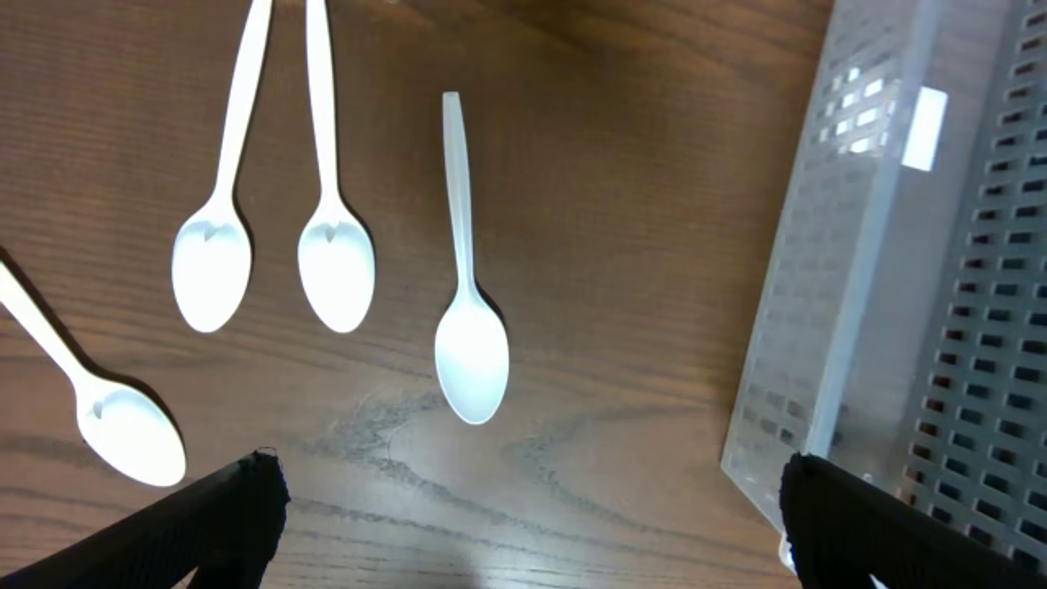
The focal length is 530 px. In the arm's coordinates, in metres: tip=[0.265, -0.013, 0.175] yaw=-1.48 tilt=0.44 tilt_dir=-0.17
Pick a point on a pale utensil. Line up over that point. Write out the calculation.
Pale utensil: pixel (470, 332)
Spot straight below the gripper: (485, 347)
Offset right in the image ≈ -0.008 m
Offset up in the image ≈ 0.008 m
Image right, in the arm's axes = (cos(yaw), sin(yaw)) = (cos(-1.48), sin(-1.48)) = (0.091, -0.996)
Image up, in the arm's axes = (-sin(yaw), cos(yaw)) = (0.996, 0.091)
Move = offset right · image right + offset up · image up = -0.008 · (0.091, -0.996) + 0.008 · (0.996, 0.091) = (0.007, 0.009) m
New position = tip + move = (0.265, -0.013) + (0.007, 0.009) = (0.272, -0.004) m
Length of the move = √(0.007² + 0.009²) = 0.011 m
Lined up already (within 0.02 m)? 0.011 < 0.02, so yes
